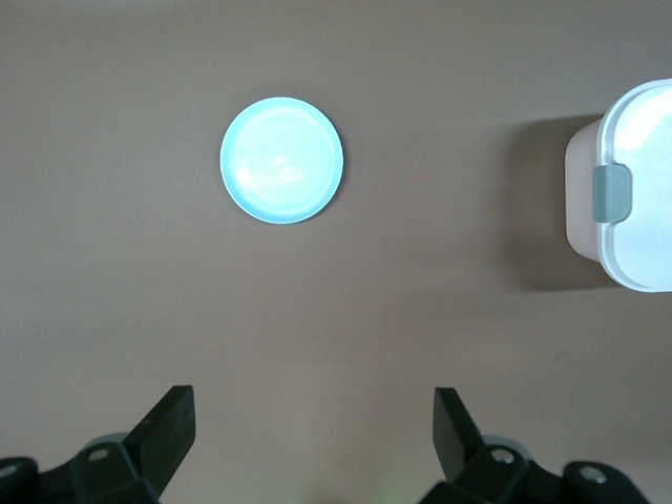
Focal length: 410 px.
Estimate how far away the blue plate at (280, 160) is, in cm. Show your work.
Actual span: about 18.4 cm
Opposite edges: (281, 98), (281, 223)
Span in the image = 223 - 98 = 125 px
Distance from the camera = focal length * actual span / span in the image = 410 * 18.4 / 125 = 60.4 cm
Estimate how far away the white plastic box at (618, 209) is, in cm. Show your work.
Actual span: about 20.7 cm
Opposite edges: (618, 100), (618, 281)
Span in the image = 281 - 100 = 181 px
Distance from the camera = focal length * actual span / span in the image = 410 * 20.7 / 181 = 46.9 cm
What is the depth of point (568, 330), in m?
0.636
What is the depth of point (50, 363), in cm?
68.4
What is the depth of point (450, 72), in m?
0.595
